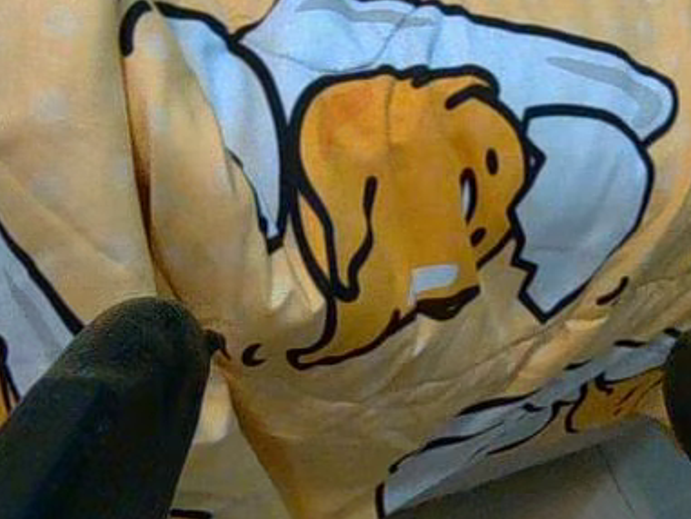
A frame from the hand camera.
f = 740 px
[INFO] which nearer the point at (416, 378) vs the point at (274, 138): the point at (274, 138)
[INFO] dist the point at (98, 378) to the draped blanket at (403, 147): 27 cm
[INFO] distance camera to the draped blanket at (403, 147): 33 cm
[INFO] the point at (274, 138)–the point at (416, 378) distance: 14 cm
[INFO] lens-to-point at (360, 53) distance: 33 cm
[INFO] camera range to the point at (133, 138): 26 cm
[INFO] the point at (98, 378) camera range: 7 cm
